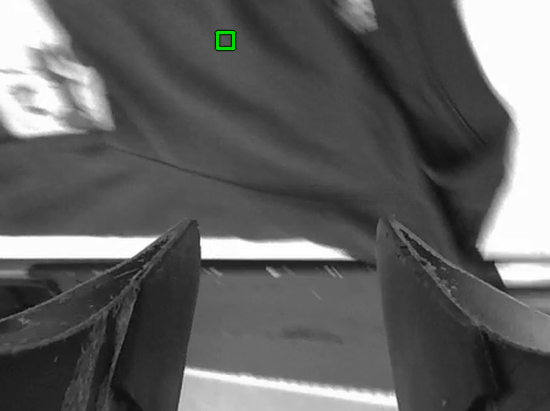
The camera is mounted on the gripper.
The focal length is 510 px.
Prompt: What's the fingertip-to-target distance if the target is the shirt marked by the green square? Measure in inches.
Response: My estimate: 5.4 inches.

